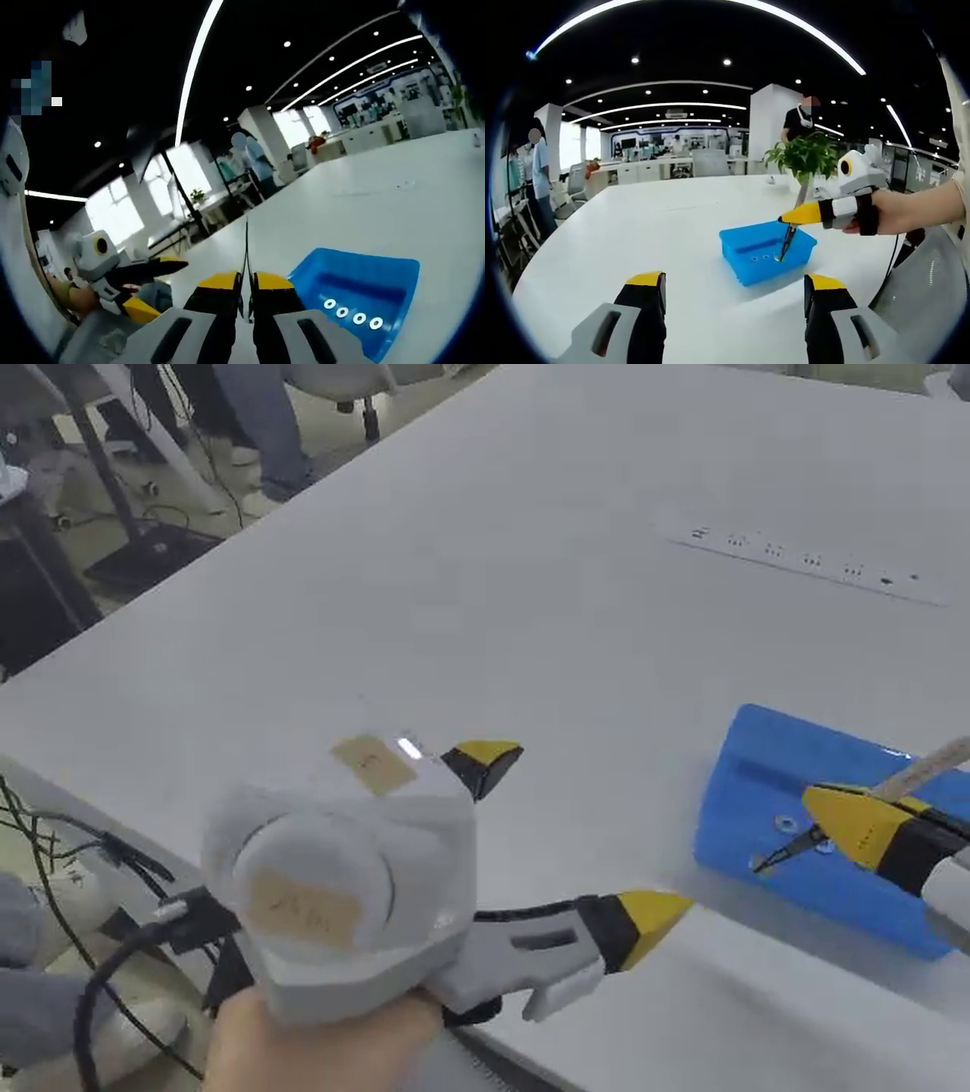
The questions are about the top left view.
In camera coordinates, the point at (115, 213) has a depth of 323.1 cm.
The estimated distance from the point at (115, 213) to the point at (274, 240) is 452.7 cm.
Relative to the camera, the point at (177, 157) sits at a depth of 406.4 cm.
